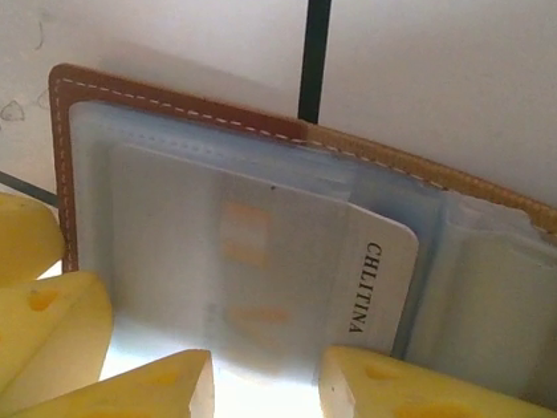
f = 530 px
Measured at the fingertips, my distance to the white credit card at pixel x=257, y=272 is 20mm.
